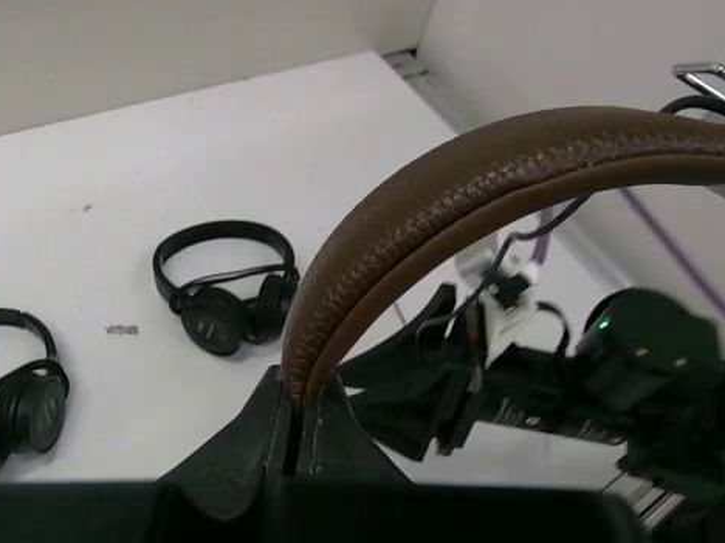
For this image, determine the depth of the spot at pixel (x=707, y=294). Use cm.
Roughly 79.7 centimeters.
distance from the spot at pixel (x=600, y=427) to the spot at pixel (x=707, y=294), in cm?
Roughly 49.3 centimeters.
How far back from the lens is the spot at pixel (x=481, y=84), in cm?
Roughly 98.2 centimeters.
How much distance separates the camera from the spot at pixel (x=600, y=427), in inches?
Roughly 15.8 inches.
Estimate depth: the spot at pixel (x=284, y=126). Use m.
Roughly 0.831 meters.
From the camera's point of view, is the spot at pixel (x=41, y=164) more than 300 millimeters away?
Yes.
